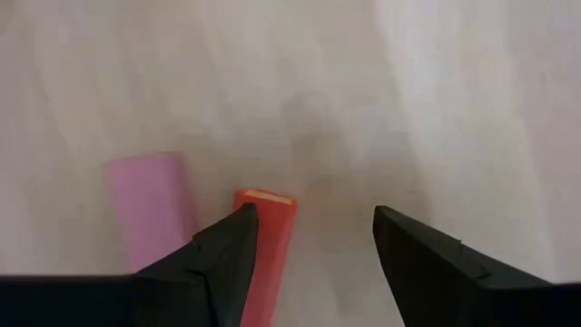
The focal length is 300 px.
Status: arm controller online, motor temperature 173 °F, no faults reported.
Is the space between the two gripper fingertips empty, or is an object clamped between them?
No object is clamped
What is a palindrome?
A palindrome is a word or phrase that reads the same forwards and backwards.
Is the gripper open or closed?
Open
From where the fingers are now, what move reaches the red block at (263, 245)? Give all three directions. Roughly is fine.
21 mm to the left, 11 mm down, 4 mm back.
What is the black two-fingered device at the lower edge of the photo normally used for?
It is normally used for grasping and holding objects.
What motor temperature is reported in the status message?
173 °F
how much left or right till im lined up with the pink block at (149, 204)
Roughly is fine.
67 mm to the left.
